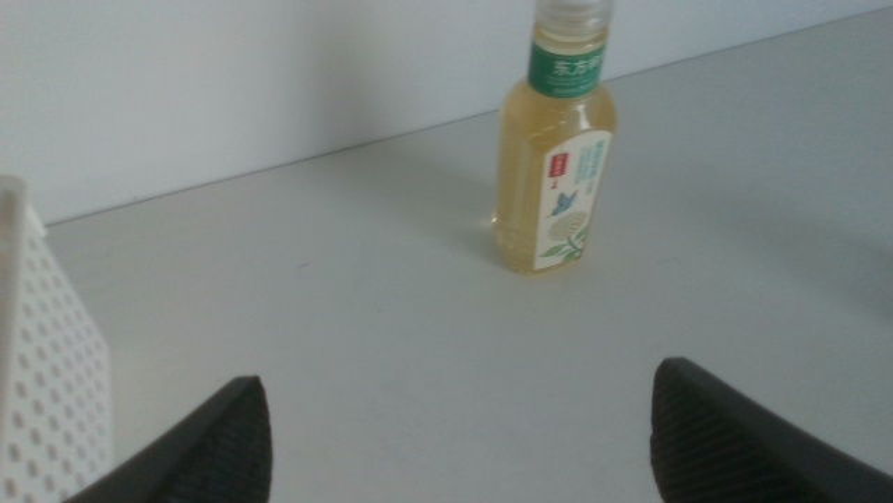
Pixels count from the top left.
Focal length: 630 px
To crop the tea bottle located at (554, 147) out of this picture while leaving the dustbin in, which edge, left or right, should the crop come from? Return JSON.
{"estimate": "right"}

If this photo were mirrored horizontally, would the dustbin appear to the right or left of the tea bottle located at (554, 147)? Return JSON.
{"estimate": "right"}

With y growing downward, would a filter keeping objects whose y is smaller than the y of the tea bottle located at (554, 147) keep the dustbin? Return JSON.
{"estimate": "no"}

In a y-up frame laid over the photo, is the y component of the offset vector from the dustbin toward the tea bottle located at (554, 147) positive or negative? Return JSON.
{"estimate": "positive"}

